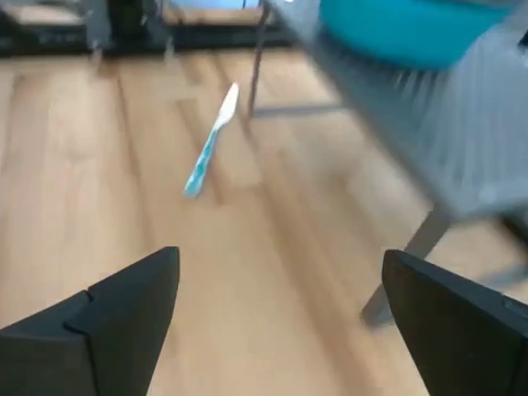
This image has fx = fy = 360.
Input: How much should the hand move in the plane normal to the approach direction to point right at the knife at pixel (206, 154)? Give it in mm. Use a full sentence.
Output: To line the gripper up with the knife at pixel (206, 154) in its own frame, it should move 68 mm left and 41 mm down.
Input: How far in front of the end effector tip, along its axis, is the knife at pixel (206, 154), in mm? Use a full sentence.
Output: In the gripper's forward direction, the gap from the tips to the knife at pixel (206, 154) measures 315 mm.
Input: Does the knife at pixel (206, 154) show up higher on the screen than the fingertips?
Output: Yes.
